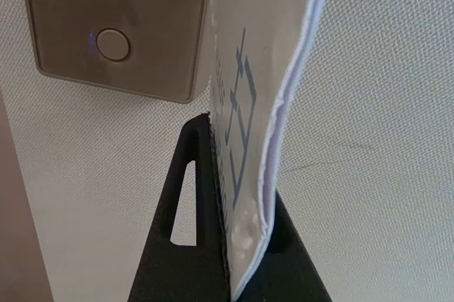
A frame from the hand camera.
[INFO] the round button span across: 1.5 centimeters
[INFO] the round button range from camera: 16.1 centimeters
